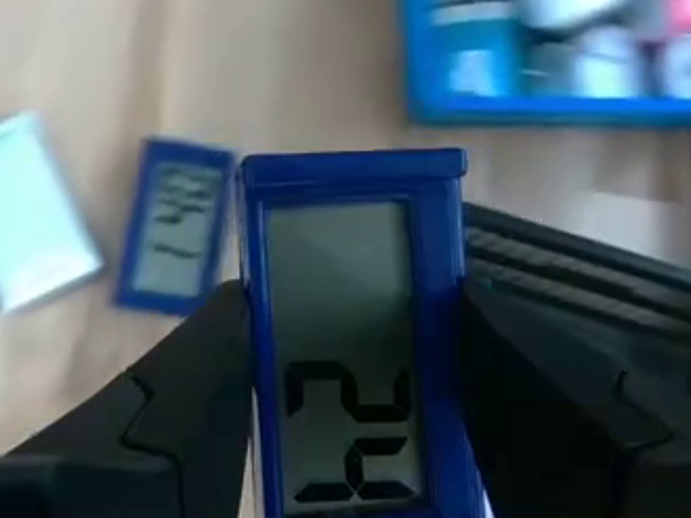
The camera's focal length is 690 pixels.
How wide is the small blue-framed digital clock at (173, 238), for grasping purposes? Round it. Around 3 centimetres
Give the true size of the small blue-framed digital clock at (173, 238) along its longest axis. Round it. Around 6 centimetres
